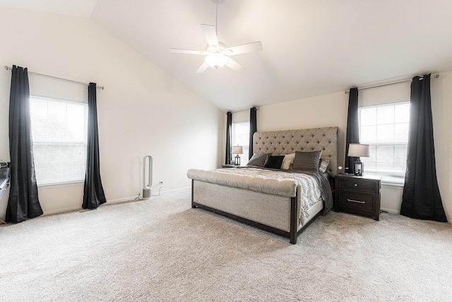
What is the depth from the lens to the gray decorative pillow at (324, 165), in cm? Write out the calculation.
Opposite edges: (324, 159), (324, 173)
True size across the line of sight: about 27.7 cm
Size in pixels = 173 - 159 = 14 px
Focal length: about 190 px
Distance from the camera = focal length * true size / size in pixels = 190 * 27.7 / 14 = 375.9 cm
